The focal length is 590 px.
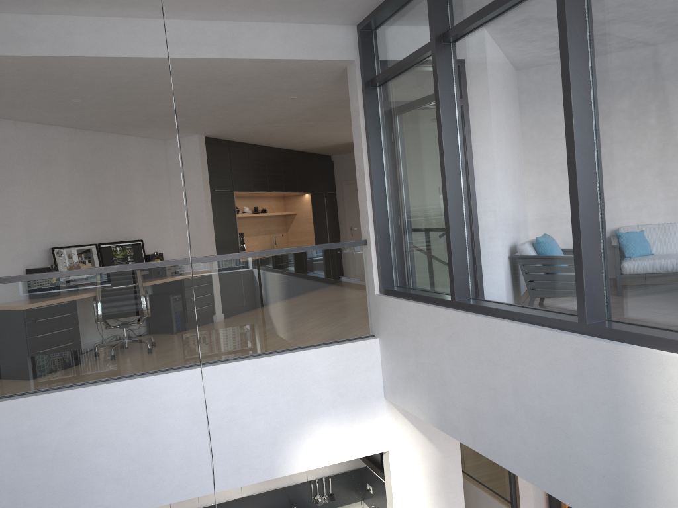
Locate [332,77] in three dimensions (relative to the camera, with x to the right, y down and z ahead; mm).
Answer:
(-68, -1732, 5765)

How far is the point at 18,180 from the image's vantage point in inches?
252

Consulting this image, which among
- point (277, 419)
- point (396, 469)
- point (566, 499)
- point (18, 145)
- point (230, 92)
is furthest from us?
point (18, 145)

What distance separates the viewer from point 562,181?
3197 mm

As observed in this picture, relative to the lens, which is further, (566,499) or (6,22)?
(6,22)

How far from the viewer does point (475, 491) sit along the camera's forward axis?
25.2 feet

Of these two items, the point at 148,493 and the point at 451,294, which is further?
the point at 148,493

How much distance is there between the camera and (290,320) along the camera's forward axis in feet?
16.9

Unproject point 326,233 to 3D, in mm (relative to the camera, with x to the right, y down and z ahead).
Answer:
(-250, -426, 11990)

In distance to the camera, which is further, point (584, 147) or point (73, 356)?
point (73, 356)

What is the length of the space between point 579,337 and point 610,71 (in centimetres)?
131

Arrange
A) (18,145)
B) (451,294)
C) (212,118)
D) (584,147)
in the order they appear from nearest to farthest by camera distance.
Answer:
1. (584,147)
2. (451,294)
3. (18,145)
4. (212,118)

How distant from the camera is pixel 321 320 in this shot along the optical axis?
17.2ft

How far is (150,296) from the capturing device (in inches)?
186

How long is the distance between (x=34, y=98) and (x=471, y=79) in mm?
4096

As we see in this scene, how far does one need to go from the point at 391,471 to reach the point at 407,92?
3.38 meters

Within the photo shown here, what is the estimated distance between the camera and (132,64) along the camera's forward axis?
15.6ft

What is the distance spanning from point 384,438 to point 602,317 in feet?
9.49

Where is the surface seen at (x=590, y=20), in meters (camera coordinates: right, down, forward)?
(1.24, -1.15, 2.90)

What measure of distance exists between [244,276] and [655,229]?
3.24 metres

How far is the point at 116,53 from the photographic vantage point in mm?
4509

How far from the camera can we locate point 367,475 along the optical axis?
769 centimetres

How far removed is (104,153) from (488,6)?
560 cm
